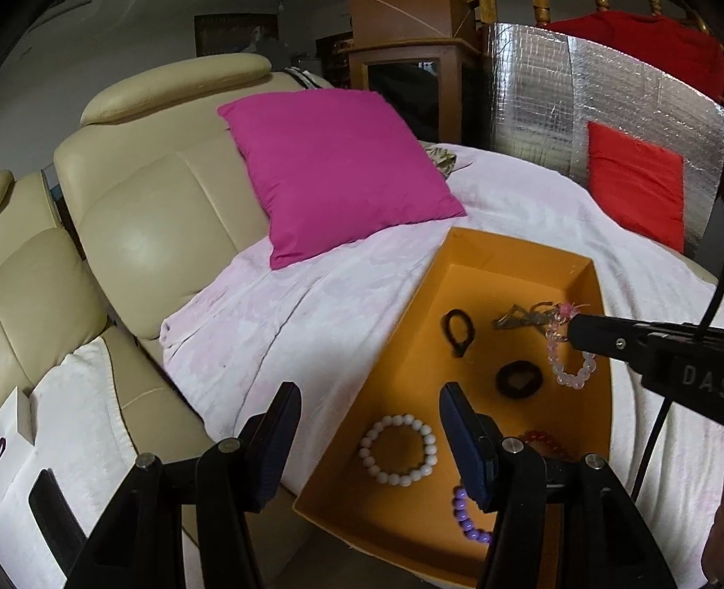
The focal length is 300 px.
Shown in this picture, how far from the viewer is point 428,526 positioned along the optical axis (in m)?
0.17

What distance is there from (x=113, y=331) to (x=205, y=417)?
366 mm

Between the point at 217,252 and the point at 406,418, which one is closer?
the point at 406,418

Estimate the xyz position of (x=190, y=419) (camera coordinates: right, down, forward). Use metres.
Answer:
(-0.209, 0.147, 0.292)

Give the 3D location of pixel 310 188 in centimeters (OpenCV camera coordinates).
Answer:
(-8.1, -16.8, 44.4)

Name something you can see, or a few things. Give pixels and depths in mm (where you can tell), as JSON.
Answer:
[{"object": "pink bracelet", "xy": [574, 362]}, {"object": "pale pink blanket", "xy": [320, 319], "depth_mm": 357}, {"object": "cream leather sofa", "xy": [141, 213], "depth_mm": 384}, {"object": "magenta cushion", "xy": [339, 169], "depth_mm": 463}, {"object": "white bracelet", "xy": [398, 450]}, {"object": "wooden cabinet", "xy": [407, 72], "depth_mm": 806}]

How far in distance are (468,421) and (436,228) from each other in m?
0.47

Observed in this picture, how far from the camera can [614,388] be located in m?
0.22

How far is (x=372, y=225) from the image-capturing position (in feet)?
1.61

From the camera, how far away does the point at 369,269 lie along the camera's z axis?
431mm

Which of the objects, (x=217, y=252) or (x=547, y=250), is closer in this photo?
(x=547, y=250)

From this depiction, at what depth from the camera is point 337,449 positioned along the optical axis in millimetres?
191

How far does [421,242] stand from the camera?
48.3 cm

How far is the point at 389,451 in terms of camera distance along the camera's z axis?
0.22 metres

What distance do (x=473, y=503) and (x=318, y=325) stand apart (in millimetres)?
254

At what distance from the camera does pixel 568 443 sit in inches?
7.51

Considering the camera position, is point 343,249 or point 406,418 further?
point 343,249

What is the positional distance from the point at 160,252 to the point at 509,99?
3.841 feet
